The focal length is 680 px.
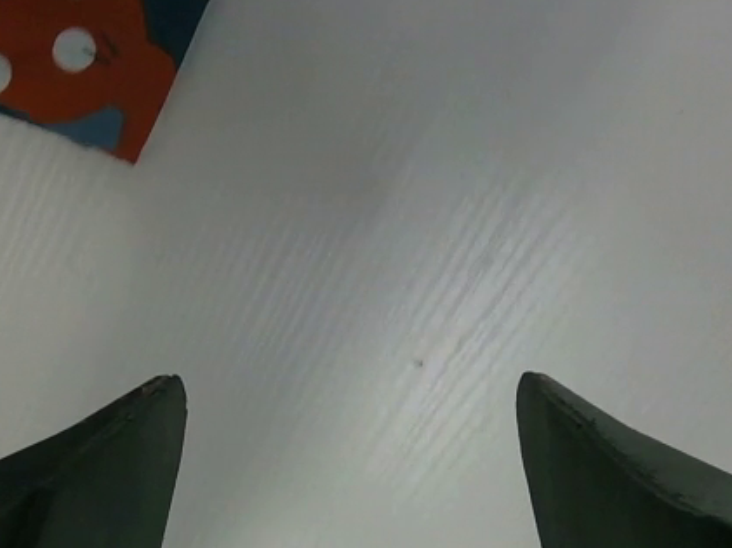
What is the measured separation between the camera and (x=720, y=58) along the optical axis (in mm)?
197

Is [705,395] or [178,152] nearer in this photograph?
[178,152]

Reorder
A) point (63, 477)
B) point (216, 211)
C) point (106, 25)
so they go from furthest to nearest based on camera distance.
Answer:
point (216, 211) > point (106, 25) > point (63, 477)

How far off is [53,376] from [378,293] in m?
0.105

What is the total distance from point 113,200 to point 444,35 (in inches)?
4.03

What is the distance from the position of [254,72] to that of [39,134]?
61 millimetres

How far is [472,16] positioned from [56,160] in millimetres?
120

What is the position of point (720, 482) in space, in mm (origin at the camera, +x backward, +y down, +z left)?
(-87, 27, -46)

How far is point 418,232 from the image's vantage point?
20.4cm

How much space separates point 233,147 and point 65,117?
0.146 feet

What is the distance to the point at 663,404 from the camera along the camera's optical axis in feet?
0.771

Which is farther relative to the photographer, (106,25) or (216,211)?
(216,211)

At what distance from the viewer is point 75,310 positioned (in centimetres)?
20.1

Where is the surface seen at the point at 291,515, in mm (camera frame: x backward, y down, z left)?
(-235, 85, 26)

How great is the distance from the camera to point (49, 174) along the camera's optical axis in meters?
0.187

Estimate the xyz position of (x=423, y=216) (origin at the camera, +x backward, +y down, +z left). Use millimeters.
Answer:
(-203, -17, -17)

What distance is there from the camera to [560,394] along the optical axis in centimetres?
12.8

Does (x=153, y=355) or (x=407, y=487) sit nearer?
(x=153, y=355)

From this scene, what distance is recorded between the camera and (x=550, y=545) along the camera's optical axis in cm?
12.4

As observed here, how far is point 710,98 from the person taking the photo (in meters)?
0.201

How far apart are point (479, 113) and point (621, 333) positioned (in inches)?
3.45

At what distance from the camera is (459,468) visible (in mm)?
235

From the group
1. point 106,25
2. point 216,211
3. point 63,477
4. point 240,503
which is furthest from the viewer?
point 240,503
